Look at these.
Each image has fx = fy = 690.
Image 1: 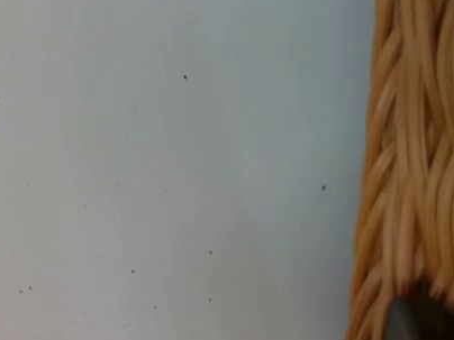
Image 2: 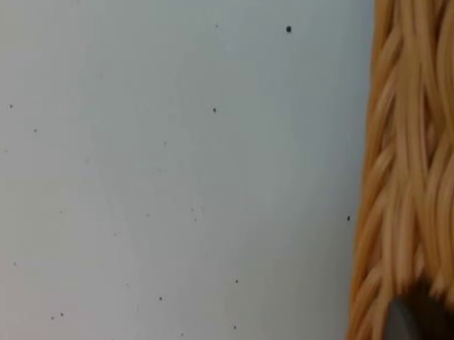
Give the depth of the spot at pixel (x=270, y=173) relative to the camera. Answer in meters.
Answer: The spot at pixel (x=270, y=173) sits about 0.234 m away.
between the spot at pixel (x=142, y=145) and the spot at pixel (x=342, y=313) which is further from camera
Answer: The spot at pixel (x=342, y=313) is farther.
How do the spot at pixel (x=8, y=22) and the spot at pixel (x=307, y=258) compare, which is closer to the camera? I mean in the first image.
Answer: The spot at pixel (x=8, y=22), it seems.
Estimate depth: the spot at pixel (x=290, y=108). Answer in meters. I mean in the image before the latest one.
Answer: Its depth is about 0.239 m.
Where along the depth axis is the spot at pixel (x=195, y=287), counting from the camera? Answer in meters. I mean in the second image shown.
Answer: It's 0.218 m away.
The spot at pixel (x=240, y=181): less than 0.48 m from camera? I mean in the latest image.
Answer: yep
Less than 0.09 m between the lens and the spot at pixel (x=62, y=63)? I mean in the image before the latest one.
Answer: nope
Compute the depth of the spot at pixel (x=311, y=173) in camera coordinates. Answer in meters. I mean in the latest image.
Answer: Depth: 0.242 m.
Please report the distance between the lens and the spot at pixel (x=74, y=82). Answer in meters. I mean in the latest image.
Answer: Estimated at 0.201 m.
